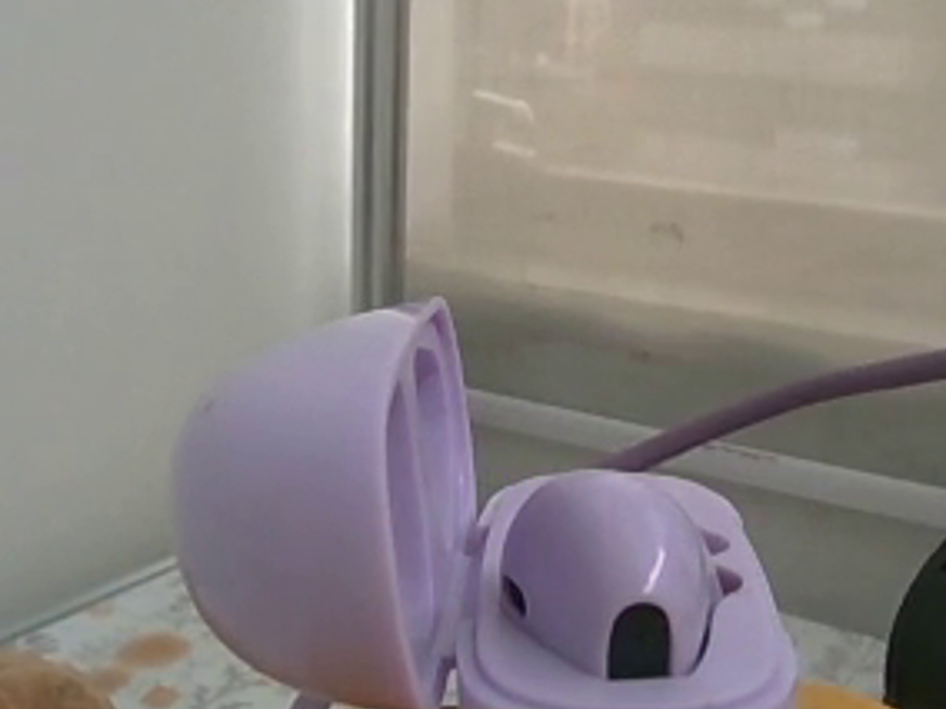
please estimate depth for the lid around 72 millimetres
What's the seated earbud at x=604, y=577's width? around 13 millimetres
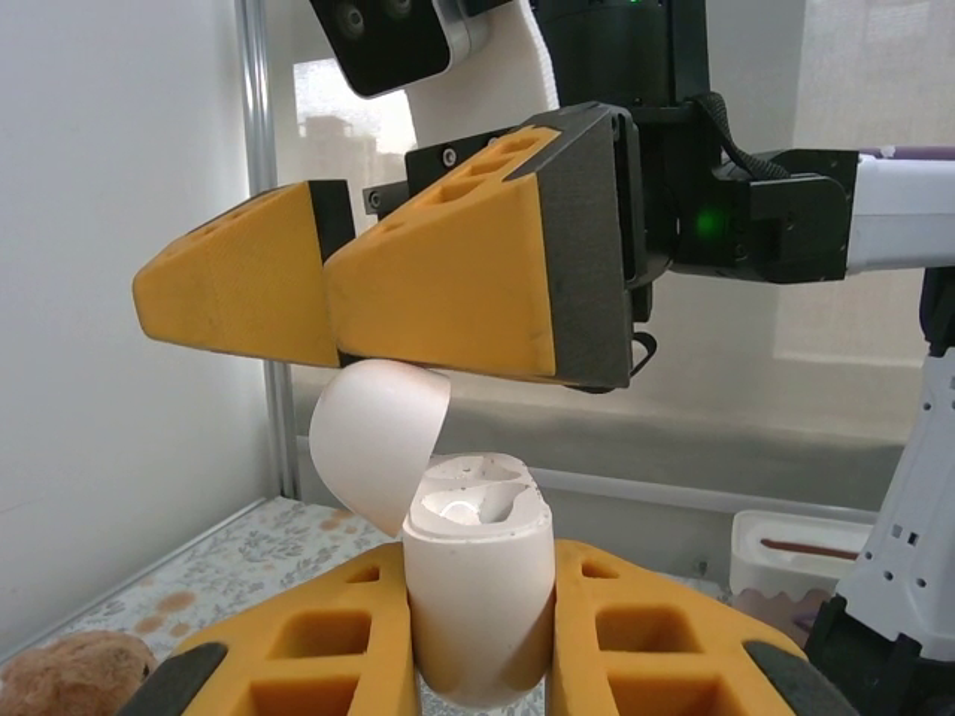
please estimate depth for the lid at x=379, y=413 around 82 millimetres
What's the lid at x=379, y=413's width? around 18 millimetres
